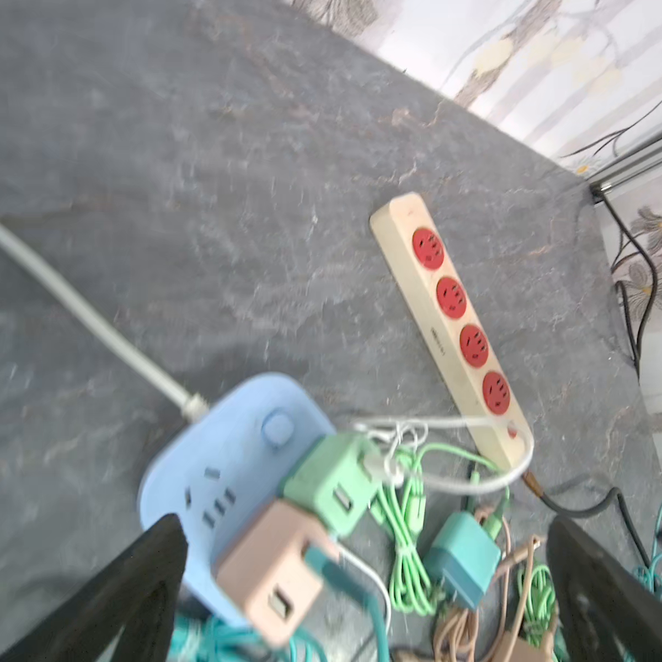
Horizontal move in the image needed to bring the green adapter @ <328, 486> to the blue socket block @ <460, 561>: right.
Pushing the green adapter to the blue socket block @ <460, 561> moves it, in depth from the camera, farther
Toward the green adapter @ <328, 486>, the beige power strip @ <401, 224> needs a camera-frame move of 5 centimetres left, 15 centimetres down and 14 centimetres back.
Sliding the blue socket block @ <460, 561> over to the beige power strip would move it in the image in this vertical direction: up.
